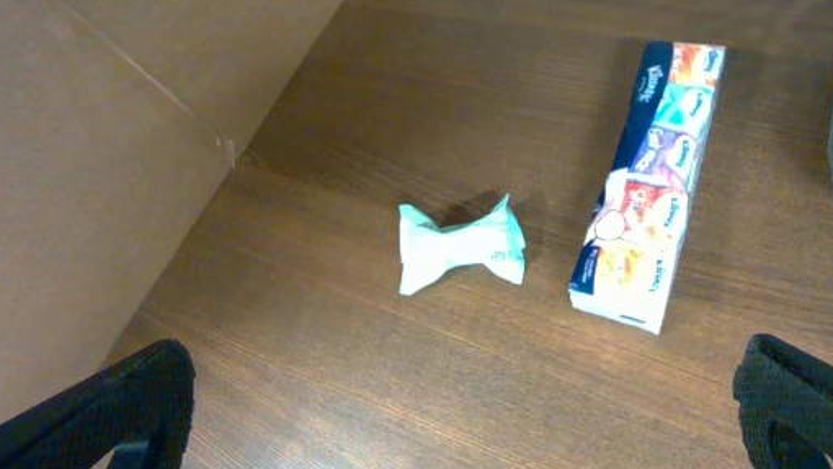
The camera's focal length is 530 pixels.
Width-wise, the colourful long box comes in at 67 mm.
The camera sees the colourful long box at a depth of 405 mm.
